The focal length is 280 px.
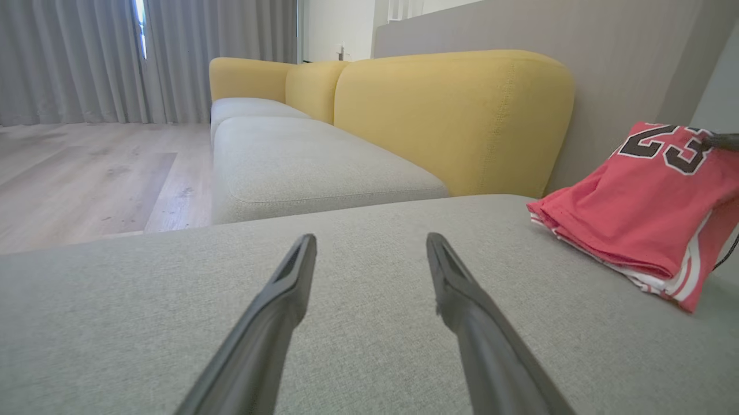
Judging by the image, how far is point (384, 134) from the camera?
3.559 feet

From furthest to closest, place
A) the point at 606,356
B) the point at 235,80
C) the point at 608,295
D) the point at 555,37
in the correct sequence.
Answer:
the point at 235,80 → the point at 555,37 → the point at 608,295 → the point at 606,356

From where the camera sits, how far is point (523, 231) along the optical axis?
1.280ft

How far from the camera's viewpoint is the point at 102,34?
2.38 meters

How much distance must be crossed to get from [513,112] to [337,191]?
452 mm

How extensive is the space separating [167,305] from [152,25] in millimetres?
3521

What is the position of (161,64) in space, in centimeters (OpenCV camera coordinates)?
(-202.9, -152.2, 267.1)

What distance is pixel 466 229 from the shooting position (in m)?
0.38

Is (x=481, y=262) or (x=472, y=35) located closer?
(x=481, y=262)

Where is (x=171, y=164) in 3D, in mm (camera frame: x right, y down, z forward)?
(-1204, -337, 1685)

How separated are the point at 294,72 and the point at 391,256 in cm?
233.6

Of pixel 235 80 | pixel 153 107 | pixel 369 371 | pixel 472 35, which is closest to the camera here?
pixel 369 371

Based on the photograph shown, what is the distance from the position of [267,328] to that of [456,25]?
53.31 inches

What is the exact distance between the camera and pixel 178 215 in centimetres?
111.3

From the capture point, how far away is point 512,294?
0.848 feet

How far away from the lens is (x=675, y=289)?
27.6 cm

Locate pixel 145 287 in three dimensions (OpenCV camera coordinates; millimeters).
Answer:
(-181, 55, 222)

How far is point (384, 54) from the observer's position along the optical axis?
5.251 ft

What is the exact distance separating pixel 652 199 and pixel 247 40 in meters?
3.56

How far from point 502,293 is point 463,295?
210mm

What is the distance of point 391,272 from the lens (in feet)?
0.88

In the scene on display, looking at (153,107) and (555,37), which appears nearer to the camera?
(555,37)

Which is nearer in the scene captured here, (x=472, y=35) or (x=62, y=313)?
(x=62, y=313)
